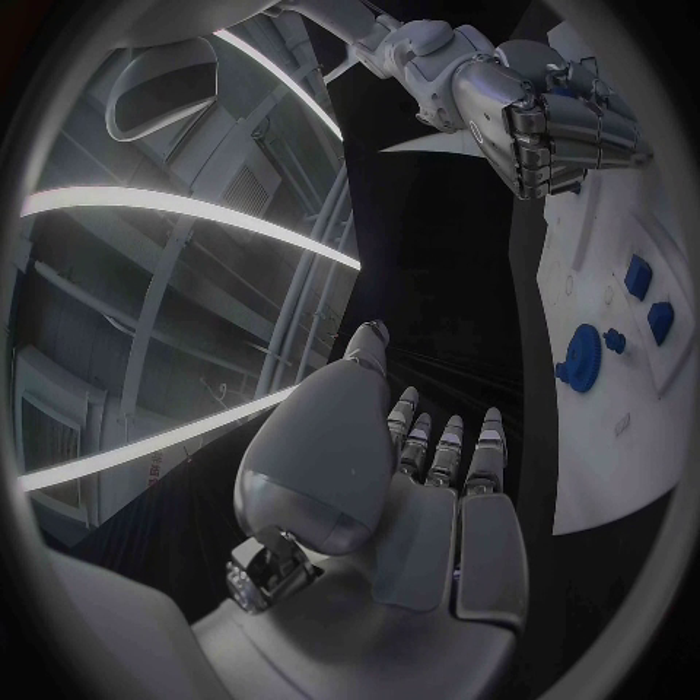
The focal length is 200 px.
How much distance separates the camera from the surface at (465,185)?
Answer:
882 mm
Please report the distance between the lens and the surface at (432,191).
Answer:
1032 mm
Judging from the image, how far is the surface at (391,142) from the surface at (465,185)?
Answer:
495 mm
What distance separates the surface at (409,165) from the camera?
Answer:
991 mm
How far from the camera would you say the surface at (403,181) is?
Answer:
1091 mm
